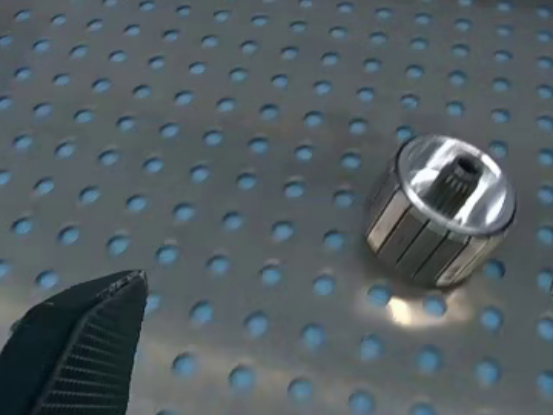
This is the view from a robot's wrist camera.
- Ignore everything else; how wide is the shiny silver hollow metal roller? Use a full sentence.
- The estimated width of the shiny silver hollow metal roller is 0.041 meters.
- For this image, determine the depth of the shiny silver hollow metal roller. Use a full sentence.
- The estimated depth of the shiny silver hollow metal roller from the camera is 0.195 meters.
